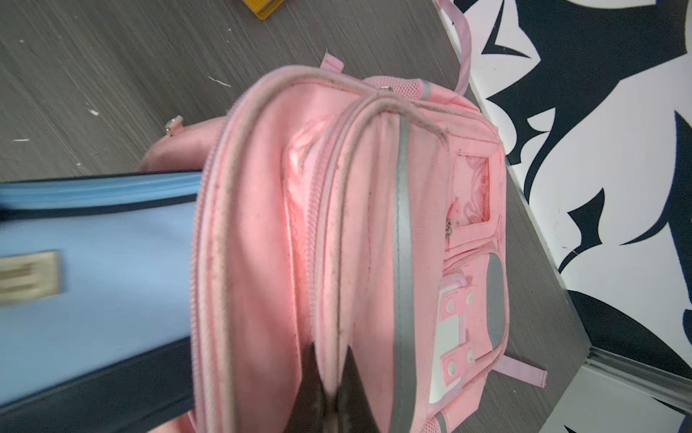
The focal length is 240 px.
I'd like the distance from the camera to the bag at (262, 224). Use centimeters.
7.5 cm

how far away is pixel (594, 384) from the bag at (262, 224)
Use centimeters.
71.4 cm

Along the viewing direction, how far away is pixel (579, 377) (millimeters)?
445 mm

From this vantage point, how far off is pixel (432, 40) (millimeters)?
356 mm

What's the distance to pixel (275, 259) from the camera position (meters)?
0.077 m

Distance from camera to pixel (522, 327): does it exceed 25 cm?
yes

